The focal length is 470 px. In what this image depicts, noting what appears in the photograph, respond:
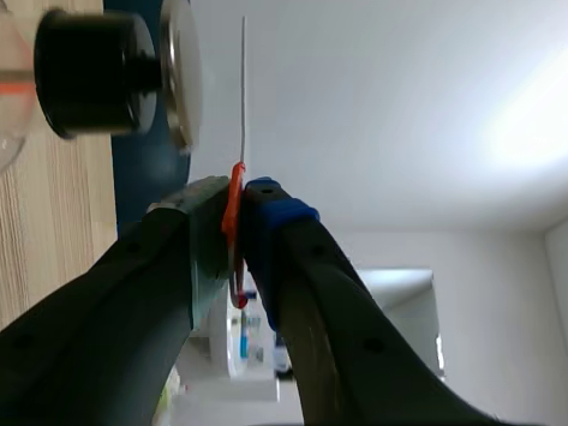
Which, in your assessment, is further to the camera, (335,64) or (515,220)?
(515,220)

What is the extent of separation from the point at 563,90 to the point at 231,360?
1743mm

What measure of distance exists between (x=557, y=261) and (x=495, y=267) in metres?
0.32

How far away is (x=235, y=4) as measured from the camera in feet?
3.63

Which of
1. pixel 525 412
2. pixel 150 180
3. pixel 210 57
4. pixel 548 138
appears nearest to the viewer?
pixel 150 180

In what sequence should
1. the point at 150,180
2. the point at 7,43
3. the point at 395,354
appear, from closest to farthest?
the point at 395,354 → the point at 7,43 → the point at 150,180

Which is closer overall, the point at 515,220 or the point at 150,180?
the point at 150,180

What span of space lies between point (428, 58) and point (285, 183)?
912mm

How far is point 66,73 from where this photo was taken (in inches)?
4.90

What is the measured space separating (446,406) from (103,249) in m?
0.49

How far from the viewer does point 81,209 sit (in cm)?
43.5

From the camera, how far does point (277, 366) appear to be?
244.3cm

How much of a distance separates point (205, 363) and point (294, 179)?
1035 millimetres

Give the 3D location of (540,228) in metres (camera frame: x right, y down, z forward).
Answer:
(1.416, 0.085, 2.583)

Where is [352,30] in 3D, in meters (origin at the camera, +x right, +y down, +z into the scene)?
(0.178, -0.476, 1.194)

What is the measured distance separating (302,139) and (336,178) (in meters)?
0.36

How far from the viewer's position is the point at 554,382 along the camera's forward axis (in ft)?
7.90

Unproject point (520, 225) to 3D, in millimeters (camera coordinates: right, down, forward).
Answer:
(1284, 64, 2547)

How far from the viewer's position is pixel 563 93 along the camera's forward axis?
144.2cm

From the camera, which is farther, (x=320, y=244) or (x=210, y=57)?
(x=210, y=57)

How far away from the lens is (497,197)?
2199 mm

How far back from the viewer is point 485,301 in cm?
254.8

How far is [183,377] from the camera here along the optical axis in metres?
2.34
